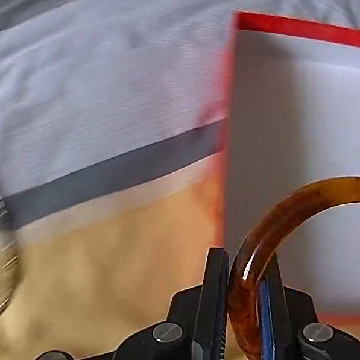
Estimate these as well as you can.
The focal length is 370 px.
Estimate the camera's range to the surface at (180, 132). Reply in plain English.
Answer: That's 9.6 inches.
Estimate the camera's range to the surface at (2, 289). Reply in plain English.
Answer: That's 7.5 inches.
Estimate the camera's range to the surface at (38, 76). Reply in plain English.
Answer: That's 10.8 inches.
